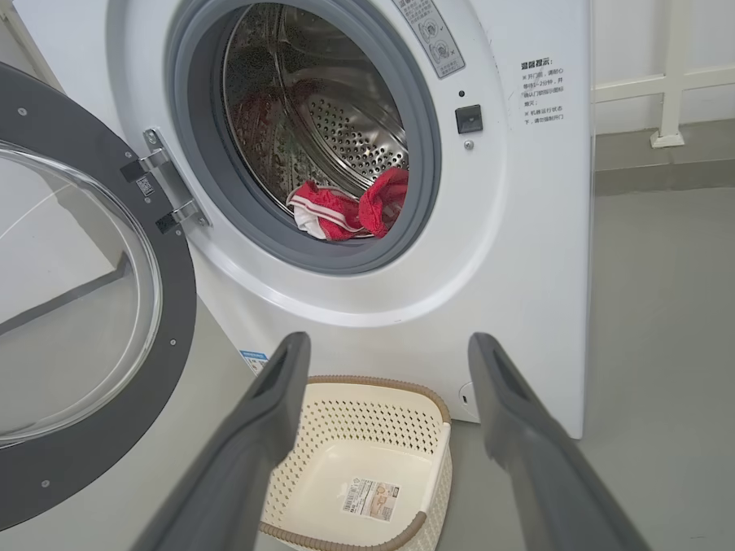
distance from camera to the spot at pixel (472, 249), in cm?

Around 40.9 cm.

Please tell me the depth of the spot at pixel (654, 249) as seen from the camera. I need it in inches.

Its depth is about 30.8 in.

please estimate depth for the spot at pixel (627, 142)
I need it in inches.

That's 39.7 in.

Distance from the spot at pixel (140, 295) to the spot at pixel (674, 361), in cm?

Close to 74.1 cm.

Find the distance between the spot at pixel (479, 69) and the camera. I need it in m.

0.307 m from the camera.

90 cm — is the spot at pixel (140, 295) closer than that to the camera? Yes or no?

Yes.

